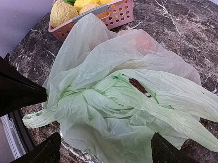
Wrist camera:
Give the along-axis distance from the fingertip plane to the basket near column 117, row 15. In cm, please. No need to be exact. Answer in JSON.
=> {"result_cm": 23}
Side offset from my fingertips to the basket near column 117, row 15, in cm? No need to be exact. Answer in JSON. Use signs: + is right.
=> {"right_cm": 3}
